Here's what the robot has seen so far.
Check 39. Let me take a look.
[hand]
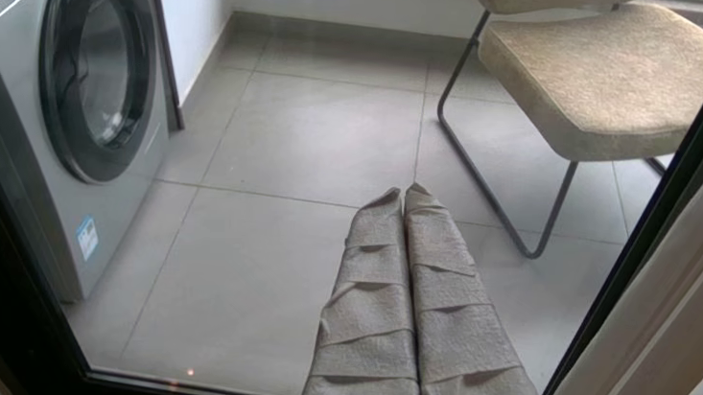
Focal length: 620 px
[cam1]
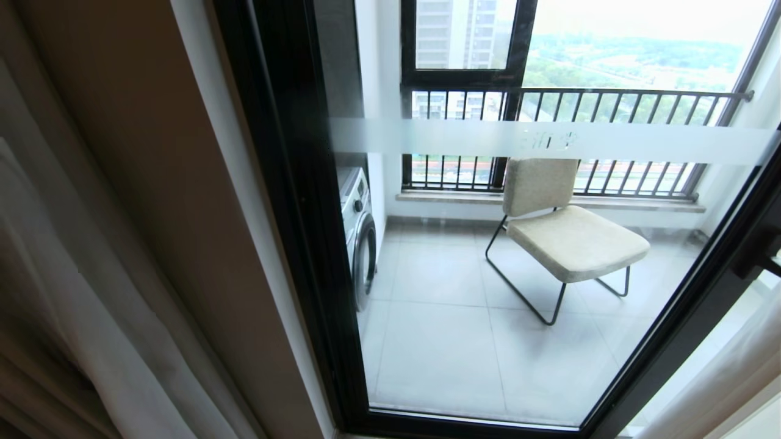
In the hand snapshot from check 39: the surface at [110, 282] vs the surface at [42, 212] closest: surface at [42, 212]
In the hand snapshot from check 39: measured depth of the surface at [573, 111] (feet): 3.7
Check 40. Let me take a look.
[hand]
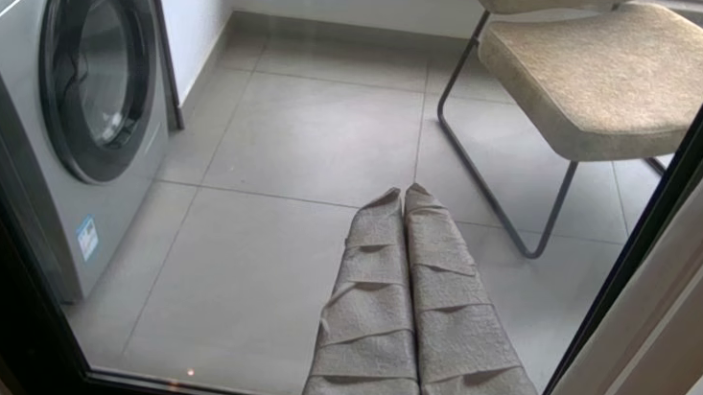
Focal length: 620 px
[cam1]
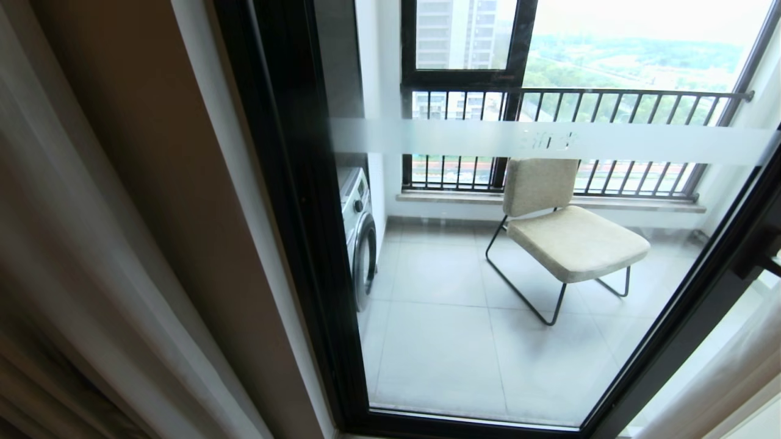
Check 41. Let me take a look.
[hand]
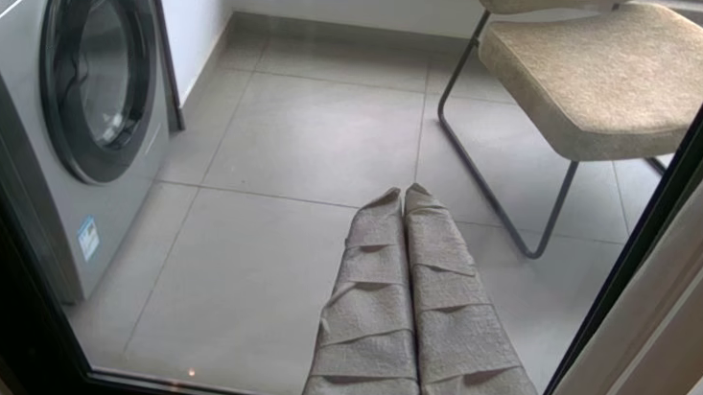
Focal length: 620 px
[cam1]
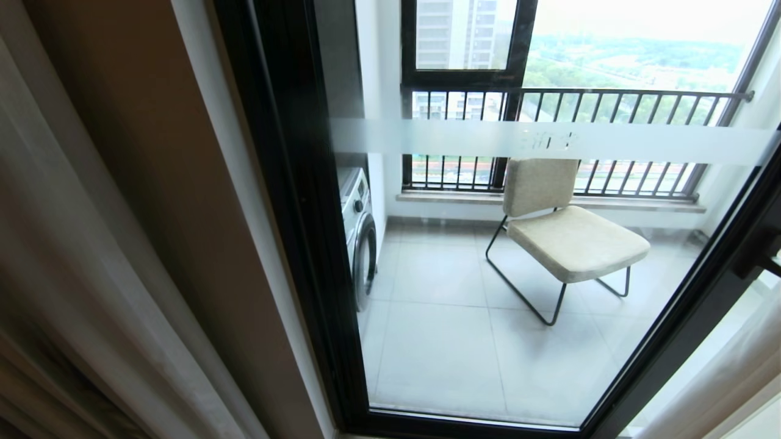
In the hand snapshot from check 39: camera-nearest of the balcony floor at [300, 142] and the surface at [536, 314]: surface at [536, 314]
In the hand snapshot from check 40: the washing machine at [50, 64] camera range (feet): 3.1
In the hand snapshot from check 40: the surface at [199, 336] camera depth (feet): 3.9
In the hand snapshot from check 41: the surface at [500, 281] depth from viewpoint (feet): 4.2
